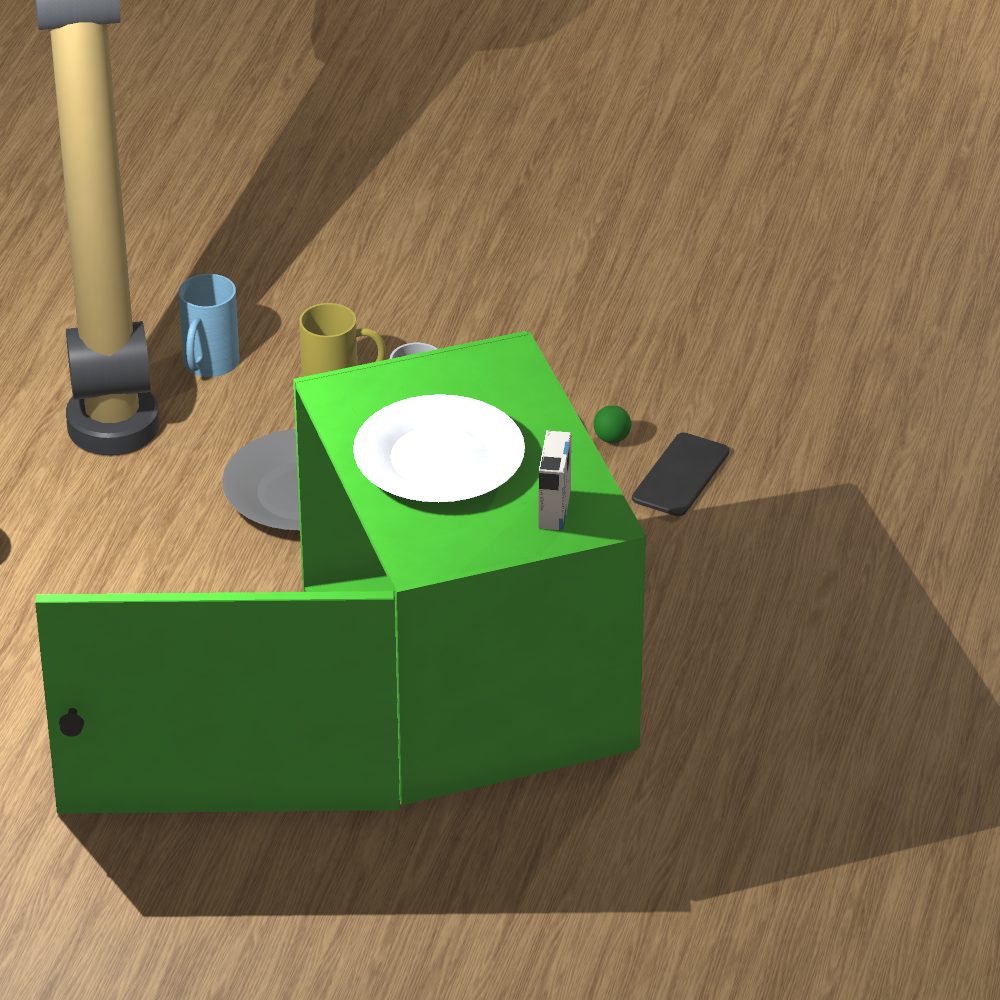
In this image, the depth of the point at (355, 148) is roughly 17.6 ft.
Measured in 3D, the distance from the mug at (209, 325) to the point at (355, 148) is 1.8 ft.
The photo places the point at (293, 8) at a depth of 18.6 ft.
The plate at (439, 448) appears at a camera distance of 14.3 ft.
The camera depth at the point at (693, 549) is 15.5 ft.
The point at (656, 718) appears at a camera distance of 14.7 ft.
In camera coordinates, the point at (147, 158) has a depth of 17.6 ft.
